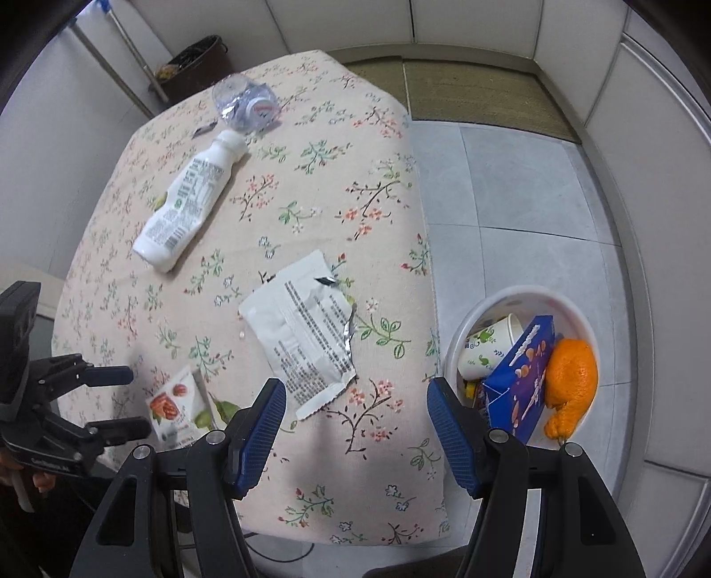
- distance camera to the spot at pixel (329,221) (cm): 20.5
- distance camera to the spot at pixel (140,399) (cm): 20.8
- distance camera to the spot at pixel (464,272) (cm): 43.4
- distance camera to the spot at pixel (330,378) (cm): 17.5
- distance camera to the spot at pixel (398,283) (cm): 18.3
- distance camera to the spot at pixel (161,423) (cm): 17.3
